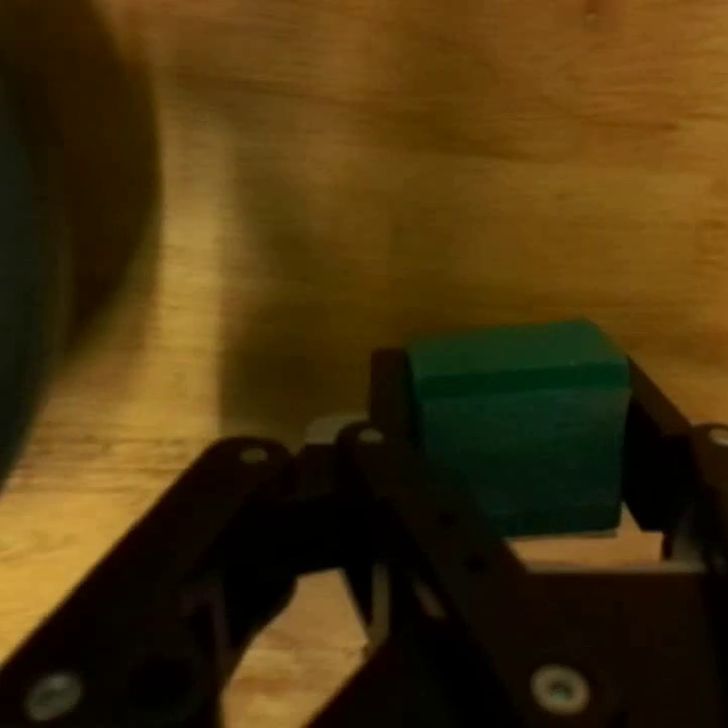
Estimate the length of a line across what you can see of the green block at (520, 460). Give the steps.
Physical size ≈ 4.4 cm
Edge pixels: (512, 326), (525, 537)
Size in the image = sqrt((525 - 512)^2 + (537 - 326)^2) = 211 px
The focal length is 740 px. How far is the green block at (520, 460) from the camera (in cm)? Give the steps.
Distance = focal length * physical size / size in the image = 740 * 4.4 / 211 = 15.4 cm
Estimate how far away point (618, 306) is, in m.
0.183
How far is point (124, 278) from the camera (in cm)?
18.1
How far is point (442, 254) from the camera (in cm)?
17.9
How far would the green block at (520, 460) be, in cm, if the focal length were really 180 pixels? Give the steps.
Distance = focal length * physical size / size in the image = 180 * 4.4 / 211 = 3.8 cm
